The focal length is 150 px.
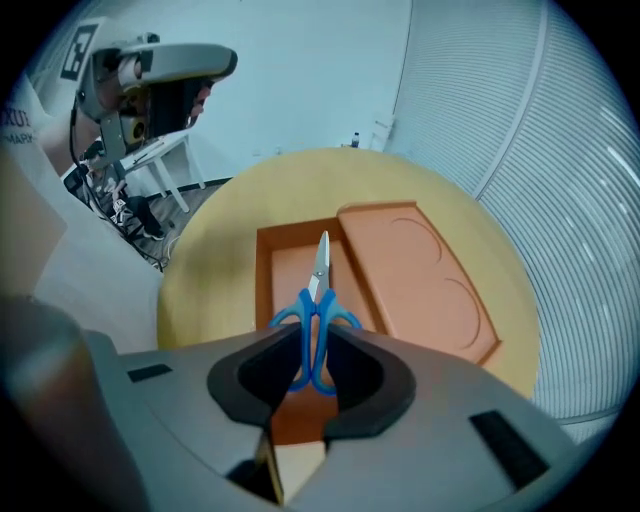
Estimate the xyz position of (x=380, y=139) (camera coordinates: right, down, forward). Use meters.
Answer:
(0.615, -1.153, 1.269)

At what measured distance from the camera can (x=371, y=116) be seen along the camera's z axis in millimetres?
1241

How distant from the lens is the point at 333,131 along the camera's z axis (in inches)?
54.86

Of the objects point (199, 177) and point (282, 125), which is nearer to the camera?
point (282, 125)

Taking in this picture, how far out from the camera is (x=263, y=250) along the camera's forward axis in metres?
0.21

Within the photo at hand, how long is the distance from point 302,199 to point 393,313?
29.4cm

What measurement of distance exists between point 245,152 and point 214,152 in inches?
15.96

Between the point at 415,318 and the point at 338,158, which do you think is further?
the point at 338,158

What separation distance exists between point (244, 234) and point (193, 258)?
0.11 metres

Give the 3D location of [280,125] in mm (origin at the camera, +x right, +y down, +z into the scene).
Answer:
(-419, -1349, 1298)

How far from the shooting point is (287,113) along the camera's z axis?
1203 mm

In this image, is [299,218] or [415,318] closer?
[415,318]

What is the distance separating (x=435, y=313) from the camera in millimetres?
132

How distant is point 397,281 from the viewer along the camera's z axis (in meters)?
0.15

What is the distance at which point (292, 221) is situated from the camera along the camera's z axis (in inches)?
11.48

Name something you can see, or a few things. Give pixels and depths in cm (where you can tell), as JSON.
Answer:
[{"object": "open orange box", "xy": [283, 249], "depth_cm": 24.3}, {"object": "scissors", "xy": [318, 300]}]

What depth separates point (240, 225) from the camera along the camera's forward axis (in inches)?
11.03

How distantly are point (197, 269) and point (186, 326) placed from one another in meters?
0.10
